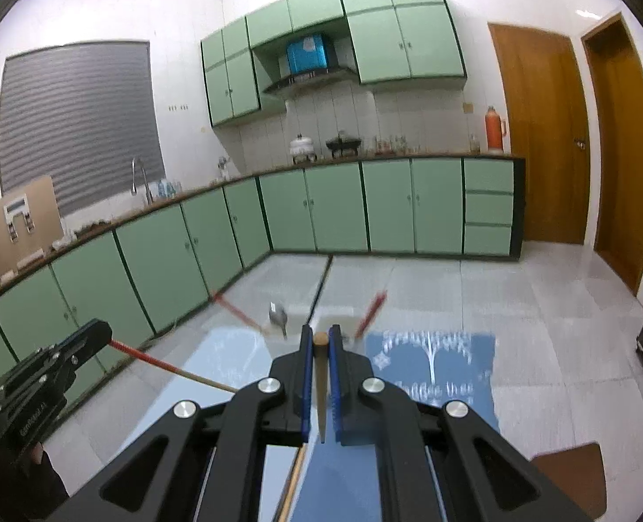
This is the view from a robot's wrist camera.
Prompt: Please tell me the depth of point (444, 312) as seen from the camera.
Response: 1.33 metres.

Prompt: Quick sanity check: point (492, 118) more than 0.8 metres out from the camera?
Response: Yes.

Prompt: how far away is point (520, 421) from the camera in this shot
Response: 0.64 metres.

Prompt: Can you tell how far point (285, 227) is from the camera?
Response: 2.36 metres.

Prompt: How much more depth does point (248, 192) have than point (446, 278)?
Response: 0.53 metres.

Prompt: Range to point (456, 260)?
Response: 1.85 metres.

